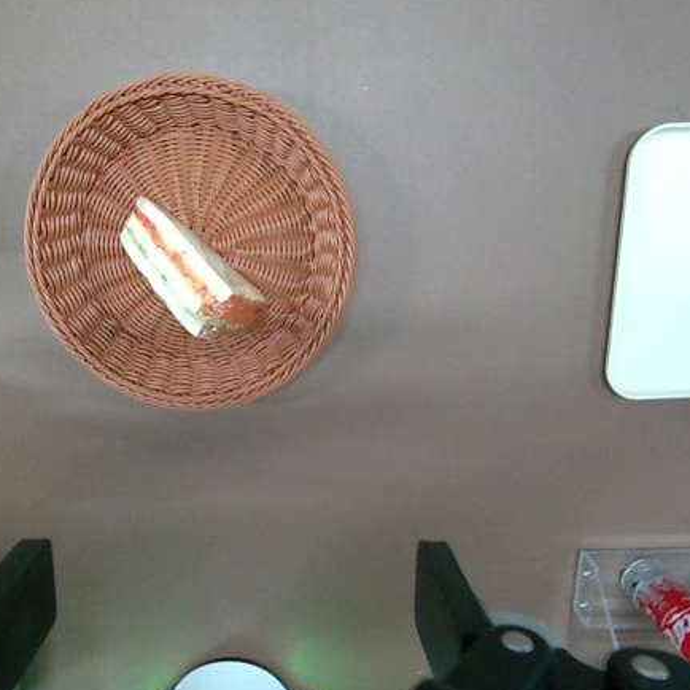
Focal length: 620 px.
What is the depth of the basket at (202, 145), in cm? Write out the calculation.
Real span ≈ 28.9 cm
Edges: (71, 122), (309, 360)
Span in pixels = √((309 - 71)² + (360 - 122)²) = 337 px
Distance from the camera = focal length × real span / span in pixels = 620 × 28.9 / 337 = 53.2 cm
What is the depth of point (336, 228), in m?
0.543
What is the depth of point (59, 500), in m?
0.671
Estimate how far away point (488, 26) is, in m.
0.543
